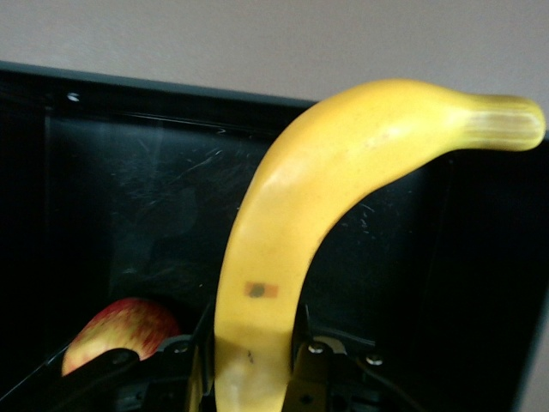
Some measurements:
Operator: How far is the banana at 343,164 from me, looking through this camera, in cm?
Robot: Depth: 11.0 centimeters.
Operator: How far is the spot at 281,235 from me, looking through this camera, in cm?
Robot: Depth: 11.7 centimeters.
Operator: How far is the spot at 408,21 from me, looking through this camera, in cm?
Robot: Depth: 22.2 centimeters.
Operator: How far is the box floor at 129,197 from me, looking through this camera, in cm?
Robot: Depth: 25.2 centimeters.
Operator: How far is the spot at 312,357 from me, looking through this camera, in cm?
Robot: Depth: 11.4 centimeters.
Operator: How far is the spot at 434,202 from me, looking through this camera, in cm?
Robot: Depth: 23.7 centimeters.
